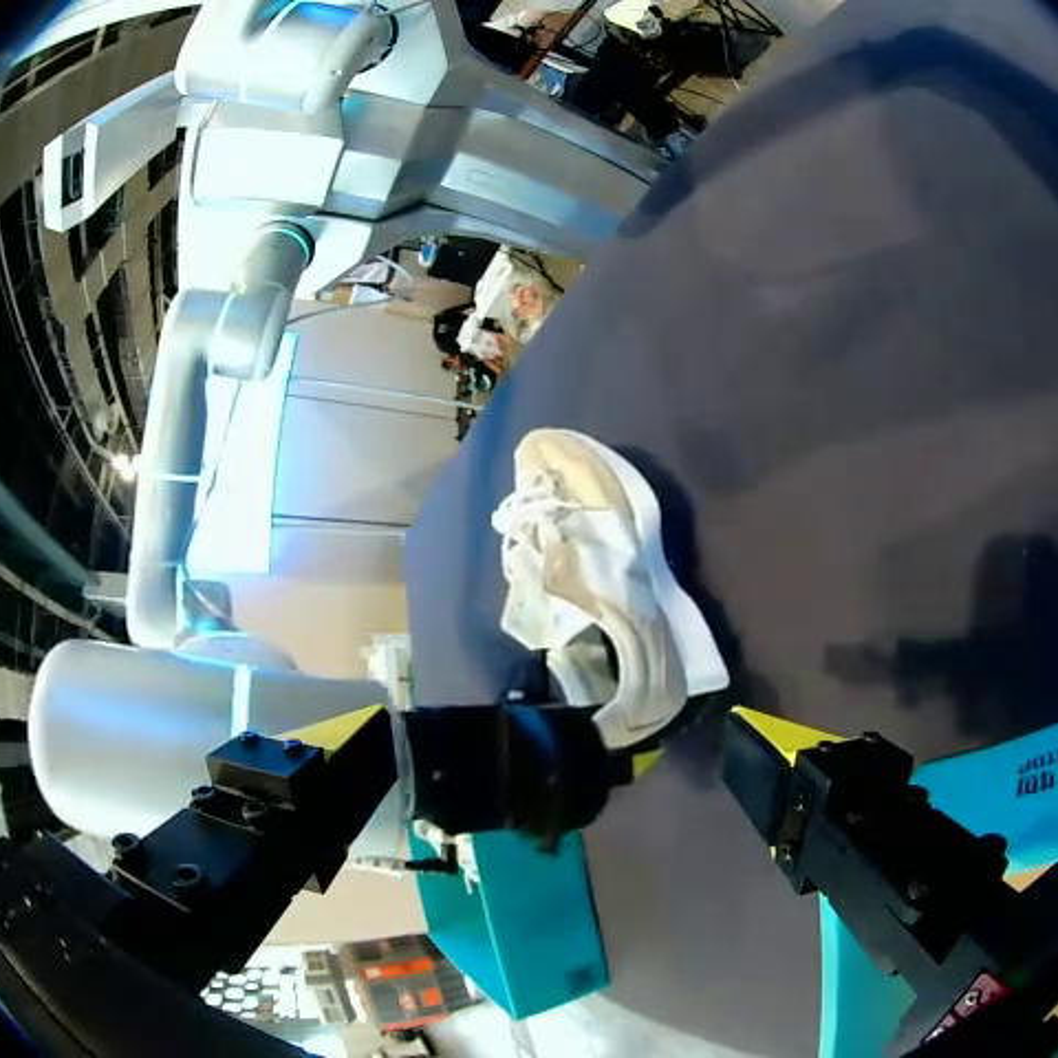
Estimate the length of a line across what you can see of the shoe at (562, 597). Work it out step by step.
Physical span ≈ 13.9 cm
Edges: (502, 623), (664, 555)
Apparent span = sqrt((664 - 502)^2 + (623 - 555)^2) = 176 px
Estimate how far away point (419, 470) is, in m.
2.597
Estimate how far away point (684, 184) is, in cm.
40.1
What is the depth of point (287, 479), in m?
2.150
